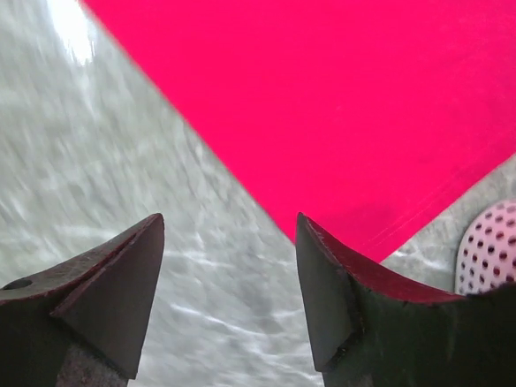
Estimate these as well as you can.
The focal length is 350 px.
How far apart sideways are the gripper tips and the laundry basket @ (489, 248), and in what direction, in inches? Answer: I'd say 7.3 inches to the right.
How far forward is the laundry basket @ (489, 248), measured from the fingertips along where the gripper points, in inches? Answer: About 1.6 inches along the axis.
